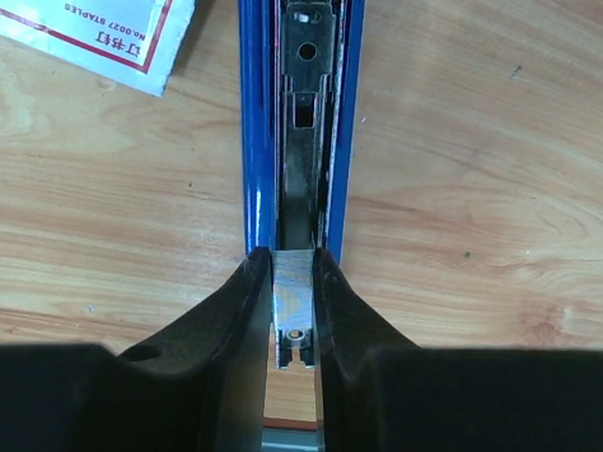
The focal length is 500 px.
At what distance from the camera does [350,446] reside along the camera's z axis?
4.9 centimetres

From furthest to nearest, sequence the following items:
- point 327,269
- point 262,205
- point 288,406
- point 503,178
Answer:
point 288,406, point 503,178, point 262,205, point 327,269

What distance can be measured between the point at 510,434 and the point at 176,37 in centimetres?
11.6

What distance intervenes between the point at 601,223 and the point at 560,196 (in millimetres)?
28

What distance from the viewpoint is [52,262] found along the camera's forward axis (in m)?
0.192

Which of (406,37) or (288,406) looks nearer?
(406,37)

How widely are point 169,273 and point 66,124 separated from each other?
0.073 m

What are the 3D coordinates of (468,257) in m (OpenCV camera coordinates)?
(0.069, 0.013, 0.204)

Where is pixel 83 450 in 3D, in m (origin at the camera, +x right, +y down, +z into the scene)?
(-0.014, 0.015, 0.033)

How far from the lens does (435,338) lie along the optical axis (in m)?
0.244

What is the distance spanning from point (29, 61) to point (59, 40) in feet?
0.075

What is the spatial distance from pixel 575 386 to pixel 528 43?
5.27 inches

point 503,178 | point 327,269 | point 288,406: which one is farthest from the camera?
point 288,406

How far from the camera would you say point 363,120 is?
0.508 feet

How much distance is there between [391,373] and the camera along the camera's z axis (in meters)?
0.033

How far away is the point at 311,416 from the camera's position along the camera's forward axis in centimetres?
29.5

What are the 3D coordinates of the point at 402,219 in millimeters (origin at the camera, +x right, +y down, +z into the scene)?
(38, -3, 187)

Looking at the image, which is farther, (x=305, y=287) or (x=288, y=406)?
(x=288, y=406)

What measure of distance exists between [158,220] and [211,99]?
5.5cm

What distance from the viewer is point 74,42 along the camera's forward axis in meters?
0.121

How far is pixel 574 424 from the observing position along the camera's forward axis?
0.031 metres

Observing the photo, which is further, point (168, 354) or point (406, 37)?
point (406, 37)

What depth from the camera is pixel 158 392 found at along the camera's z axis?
0.045 meters
